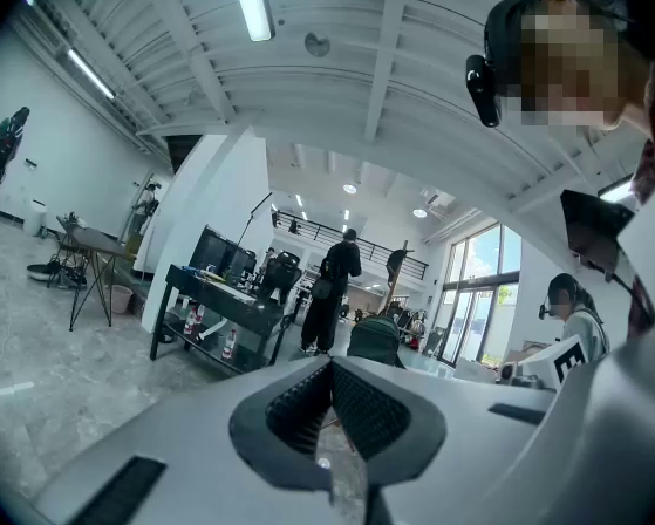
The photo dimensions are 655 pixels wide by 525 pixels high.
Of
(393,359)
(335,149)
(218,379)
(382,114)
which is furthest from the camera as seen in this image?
(335,149)

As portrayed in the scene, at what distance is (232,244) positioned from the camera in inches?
105.11

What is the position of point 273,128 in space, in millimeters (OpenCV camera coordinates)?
(-661, -1655, 1833)

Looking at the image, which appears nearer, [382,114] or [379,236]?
[382,114]

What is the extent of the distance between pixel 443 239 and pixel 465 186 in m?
5.80

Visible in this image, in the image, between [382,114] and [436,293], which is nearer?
[382,114]

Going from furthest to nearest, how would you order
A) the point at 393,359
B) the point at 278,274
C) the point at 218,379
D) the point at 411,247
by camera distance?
the point at 411,247, the point at 278,274, the point at 218,379, the point at 393,359

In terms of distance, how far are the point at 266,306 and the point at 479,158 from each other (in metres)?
2.58

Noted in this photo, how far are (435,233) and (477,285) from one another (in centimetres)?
286.9

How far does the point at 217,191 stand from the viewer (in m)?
1.82

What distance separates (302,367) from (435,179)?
2.27 m

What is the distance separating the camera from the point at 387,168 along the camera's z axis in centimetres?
187.1

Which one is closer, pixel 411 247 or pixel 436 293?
pixel 436 293

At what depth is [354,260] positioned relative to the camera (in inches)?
89.18

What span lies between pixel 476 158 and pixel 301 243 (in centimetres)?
560.1

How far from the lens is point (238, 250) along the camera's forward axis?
118.32 inches

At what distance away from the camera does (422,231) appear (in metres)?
6.75

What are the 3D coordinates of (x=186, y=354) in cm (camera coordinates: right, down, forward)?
(-145.2, 93.9, 140.7)

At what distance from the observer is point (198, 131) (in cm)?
209.2

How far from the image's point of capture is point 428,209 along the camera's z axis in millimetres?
5975

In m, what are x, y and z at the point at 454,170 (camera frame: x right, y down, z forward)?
(1.448, -1.070, 1.647)

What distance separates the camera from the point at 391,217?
667.7 centimetres

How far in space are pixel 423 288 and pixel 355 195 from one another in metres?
4.61
